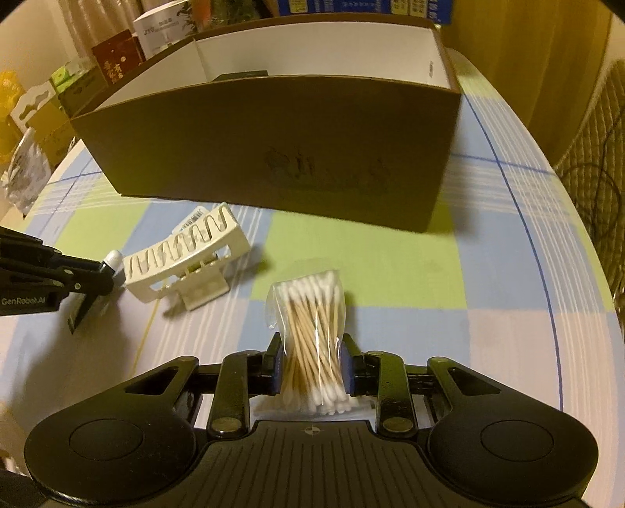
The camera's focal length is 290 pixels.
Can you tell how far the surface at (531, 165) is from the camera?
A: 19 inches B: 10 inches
B
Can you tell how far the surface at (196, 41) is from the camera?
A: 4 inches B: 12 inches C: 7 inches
B
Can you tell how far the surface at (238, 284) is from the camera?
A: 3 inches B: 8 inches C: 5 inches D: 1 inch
B
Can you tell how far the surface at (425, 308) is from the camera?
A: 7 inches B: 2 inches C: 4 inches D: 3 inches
A
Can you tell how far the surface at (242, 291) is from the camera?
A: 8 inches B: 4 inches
A
